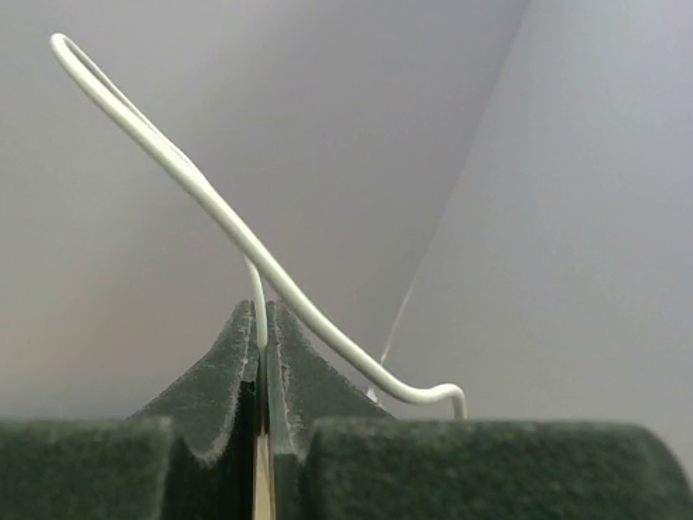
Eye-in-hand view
| distance from camera to pixel <118, 182> | 26.4 in |
| Euclidean pixel <118, 182>–pixel <467, 364> | 20.5 in |
| pixel <221, 94> distance from lens | 26.7 in |
| pixel <505, 73> camera depth | 32.6 in |
| nearer to lens (pixel <14, 135> / pixel <482, 257>) | pixel <14, 135> |
